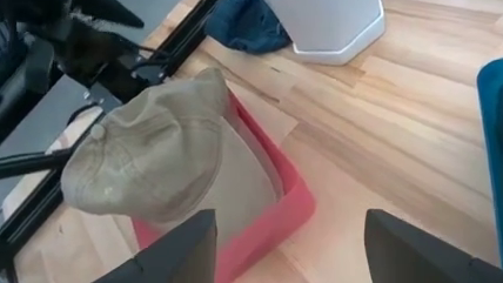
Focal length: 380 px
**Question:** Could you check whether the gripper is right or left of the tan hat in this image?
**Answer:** right

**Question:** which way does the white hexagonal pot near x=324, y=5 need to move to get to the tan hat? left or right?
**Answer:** left

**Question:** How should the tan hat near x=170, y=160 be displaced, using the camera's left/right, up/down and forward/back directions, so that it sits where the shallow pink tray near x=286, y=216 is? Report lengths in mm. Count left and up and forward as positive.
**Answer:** -111, -55, +6

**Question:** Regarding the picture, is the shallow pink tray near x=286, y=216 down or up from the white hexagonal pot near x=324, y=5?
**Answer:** down

